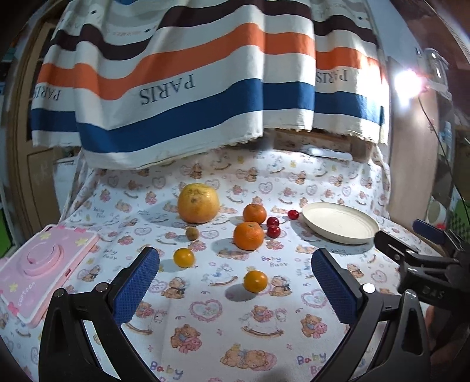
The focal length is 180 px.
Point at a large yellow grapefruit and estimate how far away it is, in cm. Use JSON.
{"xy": [198, 202], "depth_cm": 33.5}
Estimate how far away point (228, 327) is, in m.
0.15
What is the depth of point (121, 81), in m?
0.29
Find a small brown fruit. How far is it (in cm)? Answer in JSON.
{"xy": [192, 233], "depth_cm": 29.9}
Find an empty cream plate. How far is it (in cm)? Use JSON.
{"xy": [340, 223], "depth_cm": 37.2}
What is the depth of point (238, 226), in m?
0.29
